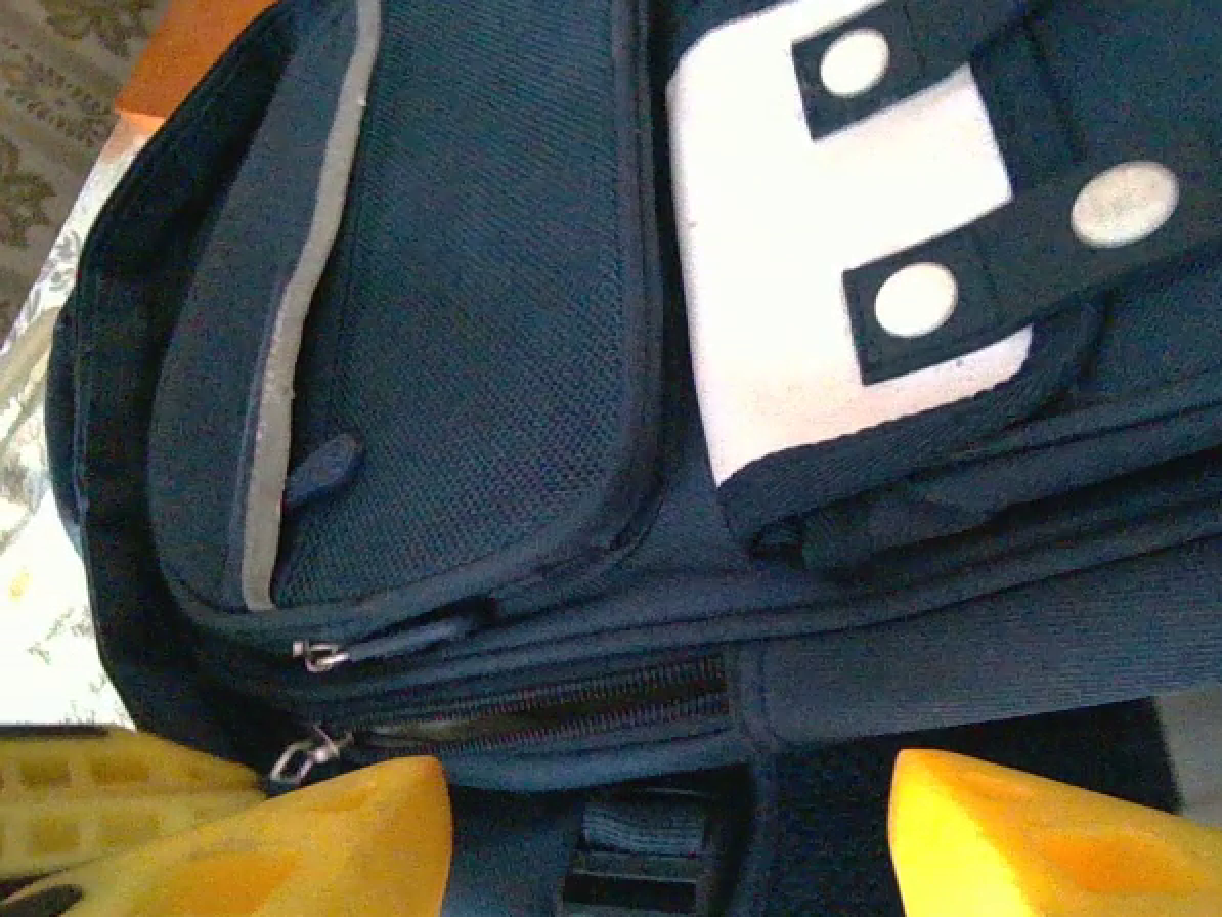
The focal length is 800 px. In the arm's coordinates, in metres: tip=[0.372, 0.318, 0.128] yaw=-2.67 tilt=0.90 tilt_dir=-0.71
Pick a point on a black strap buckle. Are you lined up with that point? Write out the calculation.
Black strap buckle: pixel (633, 901)
Where the gripper would land if lowered vertically: (809, 794)
Error right in the image ≈ -0.031 m
Error up in the image ≈ -0.018 m
Image right, in the arm's axes = (cos(yaw), sin(yaw)) = (cos(-2.67), sin(-2.67)) = (-0.891, -0.454)
Image up, in the arm's axes = (-sin(yaw), cos(yaw)) = (0.454, -0.891)
Move = error right · image right + error up · image up = -0.031 · (-0.891, -0.454) + (-0.018) · (0.454, -0.891) = (0.019, 0.030) m
Target = tip + move = (0.372, 0.318) + (0.019, 0.030) = (0.391, 0.348) m
Length of the move = √(0.019² + 0.030²) = 0.036 m
Lined up (within 0.02 m)? 0.036 ≥ 0.02, so no
